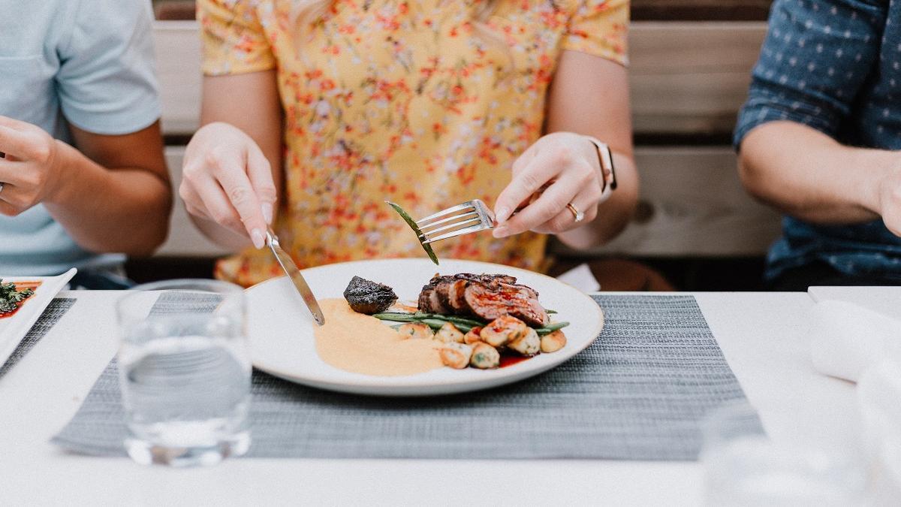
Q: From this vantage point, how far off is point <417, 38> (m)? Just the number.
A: 1.258
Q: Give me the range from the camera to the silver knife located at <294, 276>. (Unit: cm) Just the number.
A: 97.3
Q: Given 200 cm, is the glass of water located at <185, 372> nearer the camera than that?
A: Yep.
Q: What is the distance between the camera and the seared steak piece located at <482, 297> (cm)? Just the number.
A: 91.9
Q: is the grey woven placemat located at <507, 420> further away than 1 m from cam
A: Nope.
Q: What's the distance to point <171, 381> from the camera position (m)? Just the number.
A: 0.755
